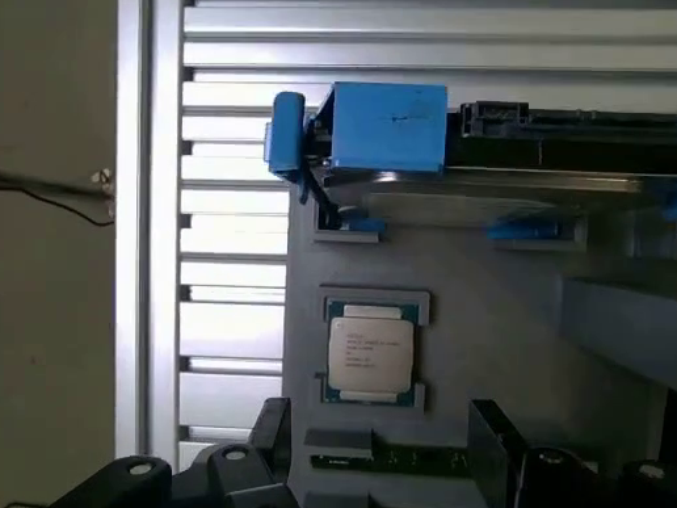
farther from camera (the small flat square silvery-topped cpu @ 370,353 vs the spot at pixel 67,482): The spot at pixel 67,482
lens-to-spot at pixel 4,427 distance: 1.17 m
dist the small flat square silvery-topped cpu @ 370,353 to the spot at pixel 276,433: 0.14 m
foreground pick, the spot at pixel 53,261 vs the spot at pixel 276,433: The spot at pixel 276,433
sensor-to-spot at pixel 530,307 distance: 0.27 m
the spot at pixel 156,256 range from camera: 0.29 m
